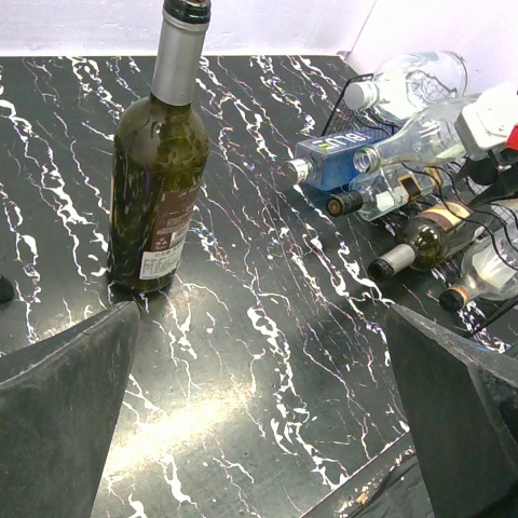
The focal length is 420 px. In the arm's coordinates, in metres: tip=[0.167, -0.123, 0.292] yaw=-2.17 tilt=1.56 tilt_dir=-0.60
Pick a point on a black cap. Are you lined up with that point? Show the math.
Black cap: pixel (343, 204)
Where the gripper would land if lowered straight down: (152, 482)
Gap right in the picture ≈ 0.174 m
Gap up in the picture ≈ 0.323 m
Picture right, in the arm's axes = (cos(yaw), sin(yaw)) = (cos(-2.17), sin(-2.17)) = (-0.564, -0.826)
Picture up, in the arm's axes = (-sin(yaw), cos(yaw)) = (0.826, -0.564)
Move = gap right · picture right + gap up · picture up = 0.174 · (-0.564, -0.826) + 0.323 · (0.826, -0.564) = (0.169, -0.326) m
Goal = tip + move = (0.167, -0.123) + (0.169, -0.326) = (0.336, -0.449) m
Length of the move = √(0.169² + (-0.326)²) = 0.367 m
Lined up (within 0.02 m)? 0.367 ≥ 0.02, so no
